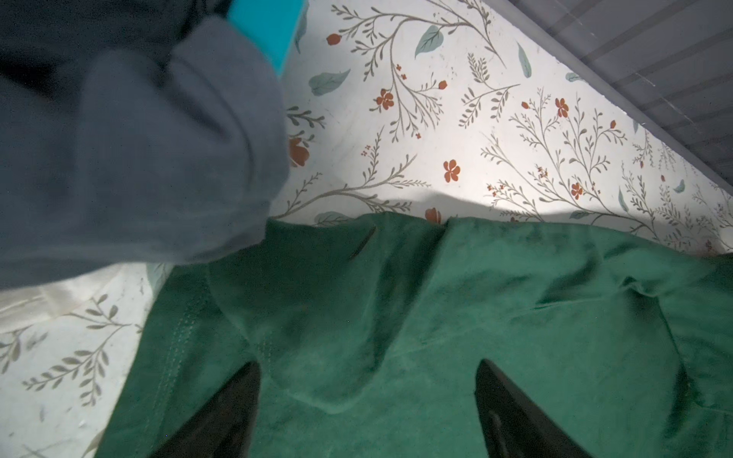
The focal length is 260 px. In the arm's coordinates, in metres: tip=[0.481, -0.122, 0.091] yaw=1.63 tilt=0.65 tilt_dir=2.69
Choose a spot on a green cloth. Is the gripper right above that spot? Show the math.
Green cloth: pixel (370, 309)
Where the gripper would land: (339, 345)
Error right in the picture ≈ 0.021 m
Error up in the picture ≈ 0.013 m
Picture right, in the arm's axes = (cos(yaw), sin(yaw)) = (cos(1.63), sin(1.63)) = (-0.059, 0.998)
Picture up, in the arm's axes = (-sin(yaw), cos(yaw)) = (-0.998, -0.059)
Move = error right × picture right + error up × picture up = 0.021 × (-0.059, 0.998) + 0.013 × (-0.998, -0.059) = (-0.014, 0.020) m
New position = tip + move = (0.481, -0.122) + (-0.014, 0.020) = (0.467, -0.102) m
Distance to move = √((-0.014)² + 0.020²) = 0.024 m
Lined up (within 0.02 m)? 0.024 ≥ 0.02, so no
